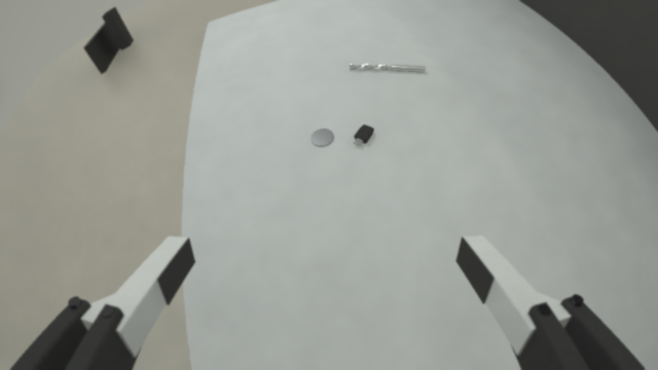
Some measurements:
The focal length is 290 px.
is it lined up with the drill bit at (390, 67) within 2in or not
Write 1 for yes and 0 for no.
0

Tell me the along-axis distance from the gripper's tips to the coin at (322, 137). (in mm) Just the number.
205

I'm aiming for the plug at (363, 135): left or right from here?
right

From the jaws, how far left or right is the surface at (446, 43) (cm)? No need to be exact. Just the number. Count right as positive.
18

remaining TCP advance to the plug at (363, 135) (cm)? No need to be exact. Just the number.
19

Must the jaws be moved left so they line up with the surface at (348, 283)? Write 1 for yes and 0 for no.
0

